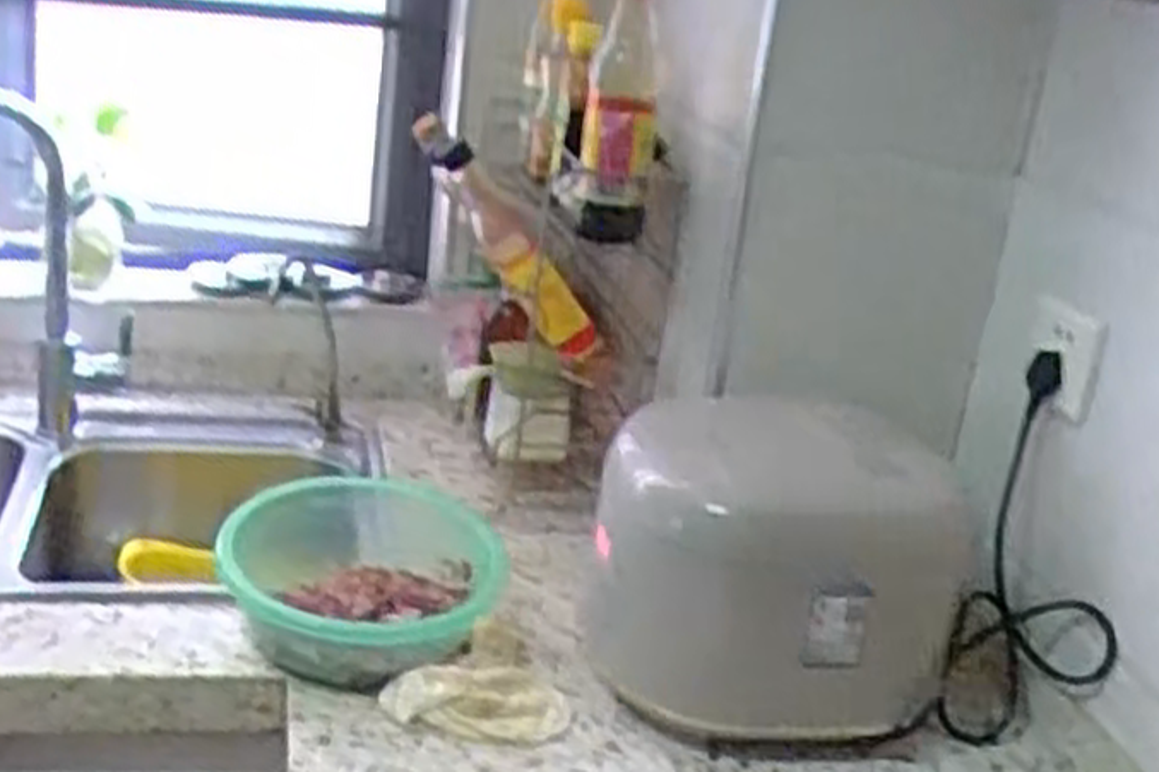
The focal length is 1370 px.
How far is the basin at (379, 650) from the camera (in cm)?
109.6
